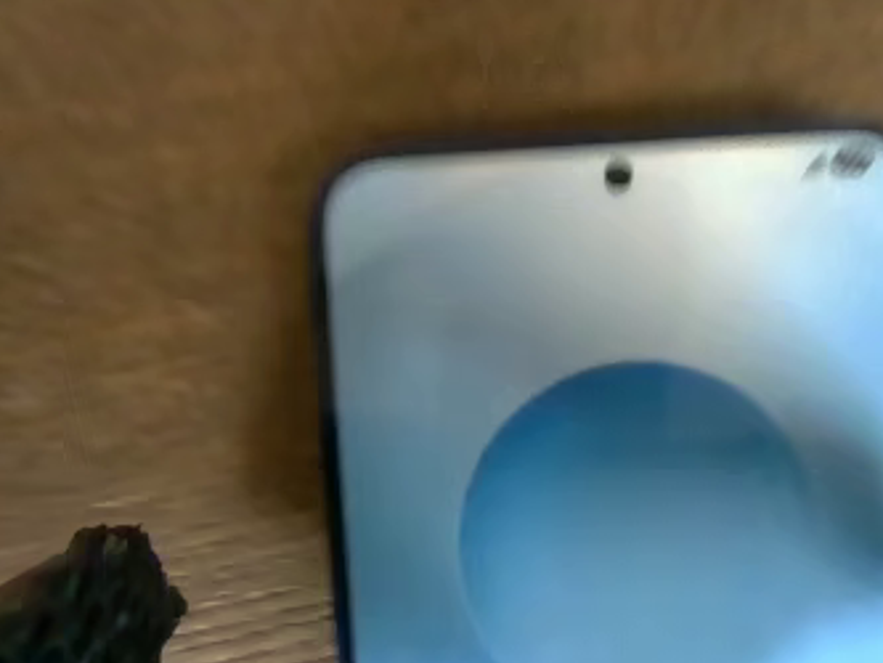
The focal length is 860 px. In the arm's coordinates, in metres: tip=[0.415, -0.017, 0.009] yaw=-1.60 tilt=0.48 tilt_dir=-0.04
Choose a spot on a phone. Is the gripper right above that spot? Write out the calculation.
Phone: pixel (635, 470)
Spot straight below the gripper: (565, 553)
Gap right in the picture ≈ 0.008 m
Gap up in the picture ≈ 0.010 m
Picture right, in the arm's axes = (cos(yaw), sin(yaw)) = (cos(-1.60), sin(-1.60)) = (-0.029, -1.000)
Picture up, in the arm's axes = (-sin(yaw), cos(yaw)) = (1.000, -0.029)
Move = gap right × picture right + gap up × picture up = 0.008 × (-0.029, -1.000) + 0.010 × (1.000, -0.029) = (0.010, -0.008) m
New position = tip + move = (0.415, -0.017) + (0.010, -0.008) = (0.425, -0.025) m
Length of the move = √(0.010² + (-0.008)²) = 0.013 m
Lined up (within 0.02 m)? 0.013 < 0.02, so yes
